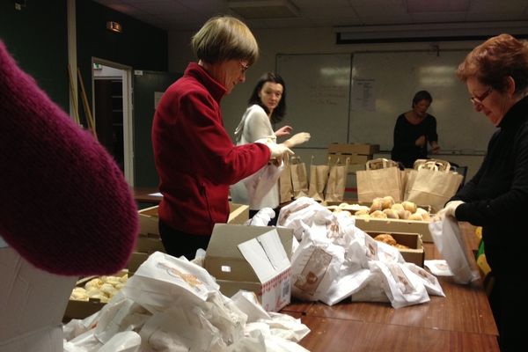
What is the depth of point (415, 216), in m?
2.31
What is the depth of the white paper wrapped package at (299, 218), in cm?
157.6
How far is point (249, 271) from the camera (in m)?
1.28
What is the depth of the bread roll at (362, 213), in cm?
242.6
